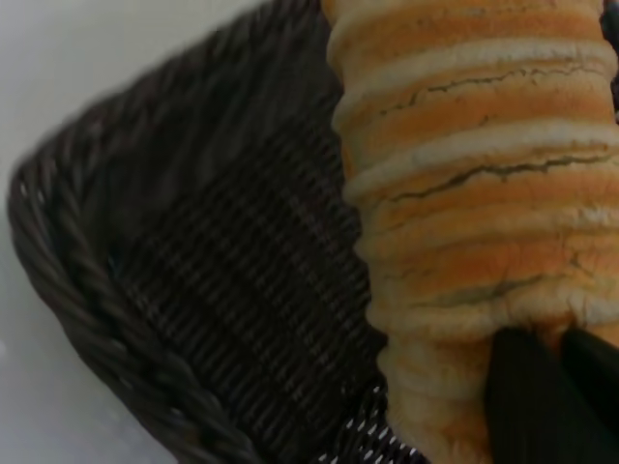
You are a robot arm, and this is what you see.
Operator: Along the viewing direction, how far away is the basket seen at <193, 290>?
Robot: Approximately 26.5cm.
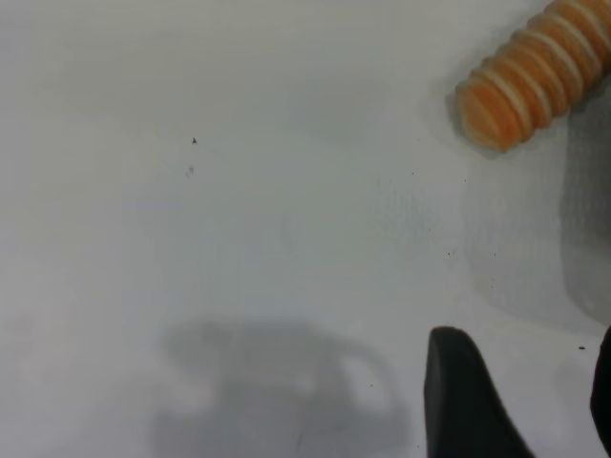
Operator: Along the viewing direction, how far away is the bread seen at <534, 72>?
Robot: Approximately 38.4cm.
